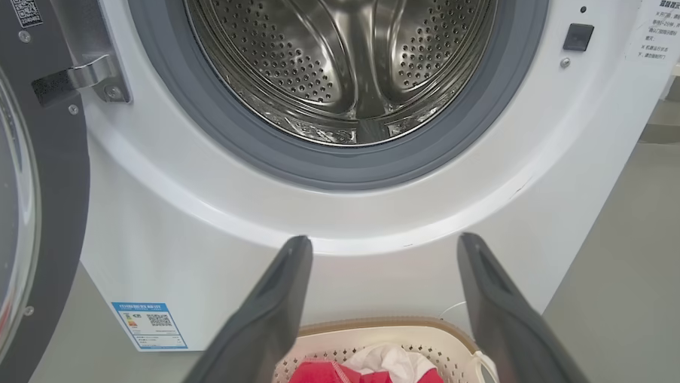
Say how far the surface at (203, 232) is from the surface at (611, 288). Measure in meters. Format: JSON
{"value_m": 0.729}

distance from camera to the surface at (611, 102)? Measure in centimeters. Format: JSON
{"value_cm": 31.9}

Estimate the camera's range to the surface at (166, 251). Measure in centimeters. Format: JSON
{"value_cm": 44.9}

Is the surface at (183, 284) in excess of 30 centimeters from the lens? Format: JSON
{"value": true}

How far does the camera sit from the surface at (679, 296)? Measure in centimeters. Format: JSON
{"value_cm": 63.8}

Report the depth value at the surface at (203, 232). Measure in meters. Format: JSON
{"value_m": 0.429}

